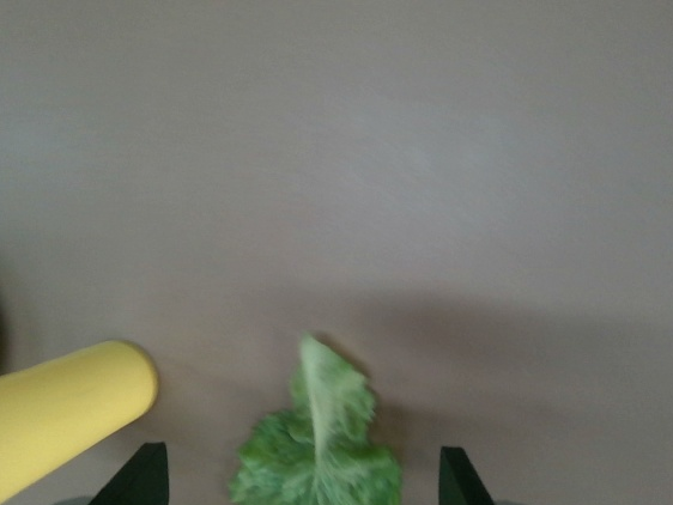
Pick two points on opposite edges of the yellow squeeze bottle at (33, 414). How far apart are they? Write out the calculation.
Physical size ≈ 6.1 cm
Edges: (8, 374), (64, 462)
Size in the image = √((64 - 8)² + (462 - 374)²) = 104 px
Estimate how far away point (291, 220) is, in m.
0.31
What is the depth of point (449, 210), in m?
0.29
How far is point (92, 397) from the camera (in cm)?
29.0
